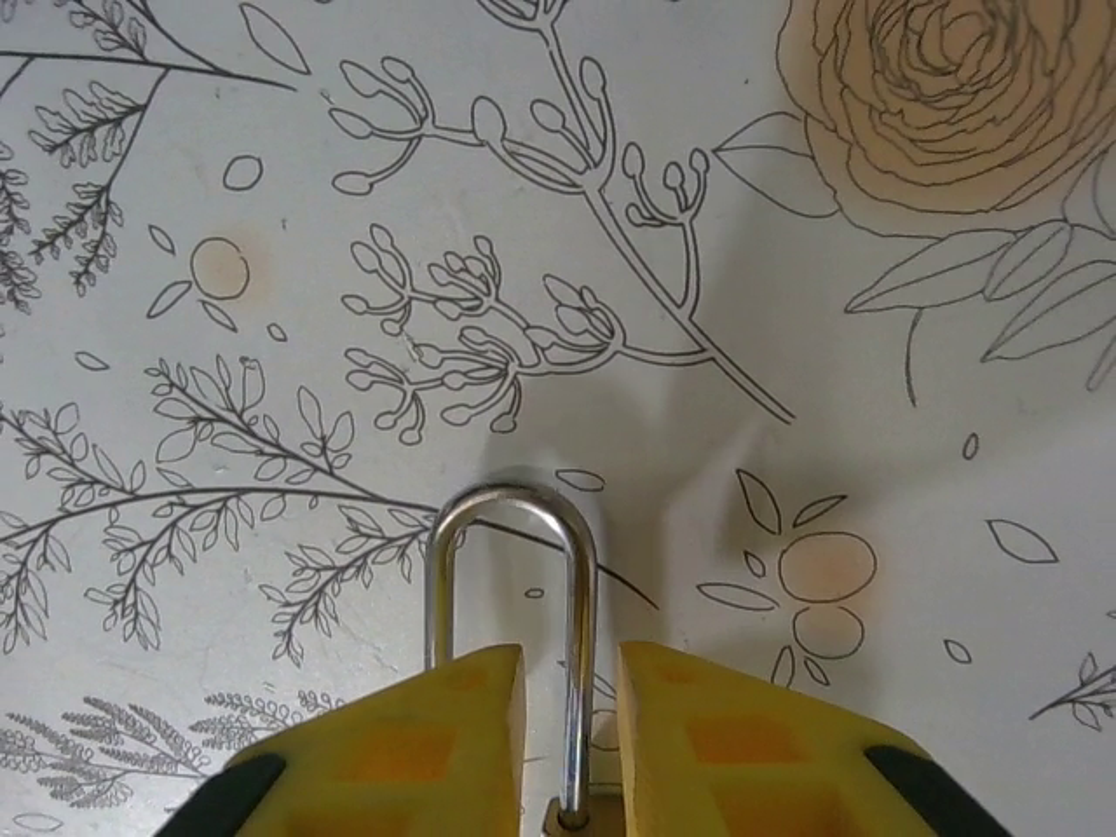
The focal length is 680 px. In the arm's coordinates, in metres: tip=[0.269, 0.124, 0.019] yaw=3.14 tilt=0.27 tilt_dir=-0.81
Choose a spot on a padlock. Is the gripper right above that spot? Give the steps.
Padlock: at (576, 536)
Where the gripper would land: (579, 649)
Error right in the picture ≈ -0.001 m
Error up in the picture ≈ 0.017 m
Picture right, in the arm's axes = (cos(yaw), sin(yaw)) = (cos(3.14), sin(3.14)) = (-1.000, 0.002)
Picture up, in the arm's axes = (-sin(yaw), cos(yaw)) = (-0.002, -1.000)
Move = error right · picture right + error up · picture up = -0.001 · (-1.000, 0.002) + 0.017 · (-0.002, -1.000) = (0.001, -0.017) m
Goal = tip + move = (0.269, 0.124) + (0.001, -0.017) = (0.270, 0.107) m
Distance to move = √(0.001² + (-0.017)²) = 0.017 m
Lined up (within 0.02 m)? 0.017 < 0.02, so yes
